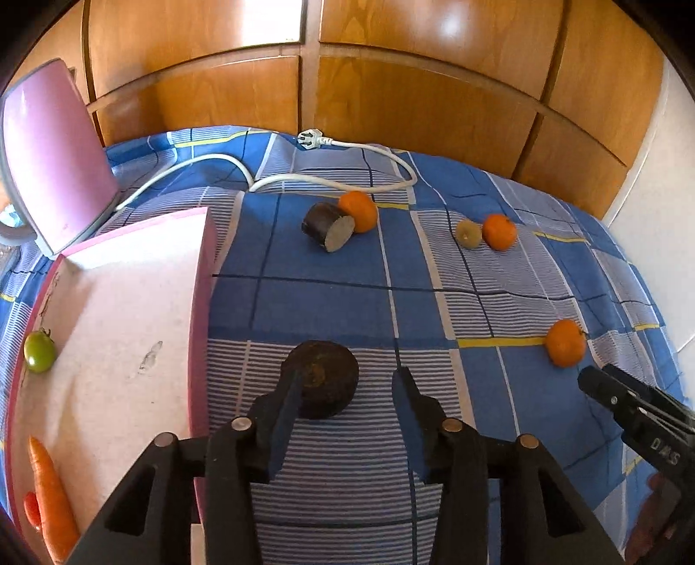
Input: Straight-line distance, the shallow pink-rimmed box seen at <198, 330> to point <309, 513> in centimetres?
Output: Somewhere around 11.1 cm.
Input: Camera distance of the dark round fruit seen at <323, 378> in centimetres?
Output: I'd say 12.5 cm.
Input: Give the depth of the shallow pink-rimmed box seen at <198, 330> relative to the camera. (in centimetres)
Output: The shallow pink-rimmed box seen at <198, 330> sits about 12.9 cm away.
Input: Does the gap between the lens and point <147, 356> exceed 30 cm? Answer yes or no.
Output: No.
Input: By what amount is point <421, 177> deeper than point <276, 223> in centimetres?
Output: Just about 8.2 cm.
Input: How much distance lies between point <190, 342> and the dark round fruit seen at <323, 378>, point to point in centimetres?
Output: About 6.8 cm apart.
